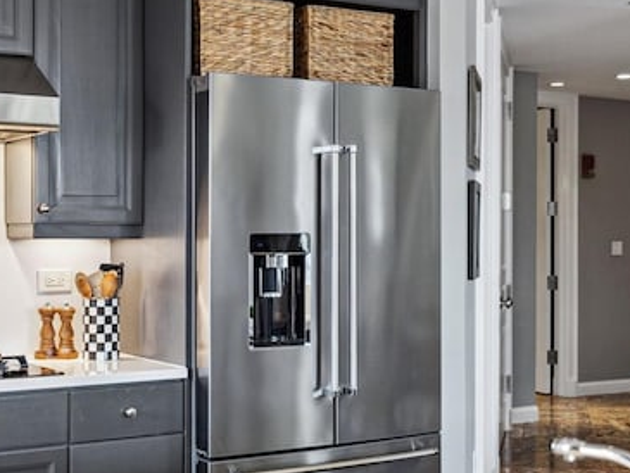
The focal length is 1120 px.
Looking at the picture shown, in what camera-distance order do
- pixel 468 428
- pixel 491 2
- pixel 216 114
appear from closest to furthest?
1. pixel 216 114
2. pixel 468 428
3. pixel 491 2

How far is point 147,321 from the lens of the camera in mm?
3708

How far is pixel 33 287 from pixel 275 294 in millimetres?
912

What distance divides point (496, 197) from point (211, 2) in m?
2.34

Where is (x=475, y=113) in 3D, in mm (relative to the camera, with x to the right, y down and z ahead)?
(607, -466, 4263)

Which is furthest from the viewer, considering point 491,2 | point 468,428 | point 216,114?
point 491,2

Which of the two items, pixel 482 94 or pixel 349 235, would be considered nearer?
pixel 349 235

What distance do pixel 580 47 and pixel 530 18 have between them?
3.38ft

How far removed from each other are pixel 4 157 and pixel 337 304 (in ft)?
4.06

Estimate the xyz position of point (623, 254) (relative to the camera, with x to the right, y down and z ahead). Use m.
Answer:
(2.55, 0.15, 9.31)

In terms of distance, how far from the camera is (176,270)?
350 cm

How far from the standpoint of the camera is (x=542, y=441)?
23.0ft

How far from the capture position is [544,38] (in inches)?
260

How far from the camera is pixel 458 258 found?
3.96m

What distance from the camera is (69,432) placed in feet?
10.6

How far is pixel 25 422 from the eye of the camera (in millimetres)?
3168

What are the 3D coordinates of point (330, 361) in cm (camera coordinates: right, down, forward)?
(5, 40, 354)

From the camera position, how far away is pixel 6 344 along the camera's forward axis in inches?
148

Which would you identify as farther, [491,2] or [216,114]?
[491,2]

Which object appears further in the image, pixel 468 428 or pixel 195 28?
pixel 468 428

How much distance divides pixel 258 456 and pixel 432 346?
759 mm

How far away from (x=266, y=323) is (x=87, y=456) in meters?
0.67

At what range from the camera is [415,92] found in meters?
3.77
